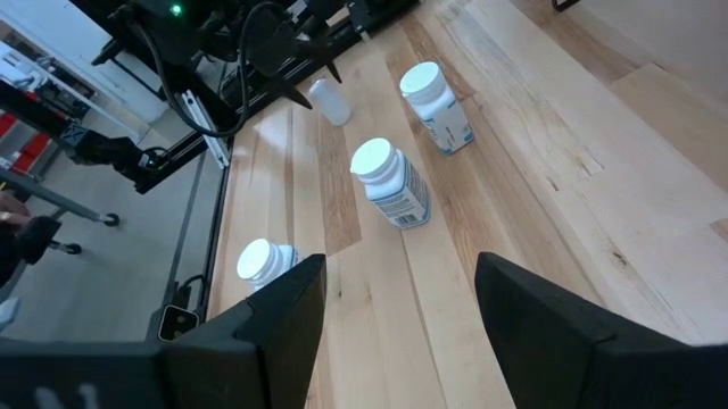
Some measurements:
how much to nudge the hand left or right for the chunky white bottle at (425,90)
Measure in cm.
right: 4 cm
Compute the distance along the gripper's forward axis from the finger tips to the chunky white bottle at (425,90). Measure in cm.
25 cm
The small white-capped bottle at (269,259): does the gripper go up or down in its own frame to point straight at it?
down
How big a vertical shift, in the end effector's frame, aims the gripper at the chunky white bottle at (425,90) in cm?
up: 4 cm
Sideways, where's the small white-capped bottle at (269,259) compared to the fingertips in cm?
left: 10 cm
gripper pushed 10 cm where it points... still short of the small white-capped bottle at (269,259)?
yes
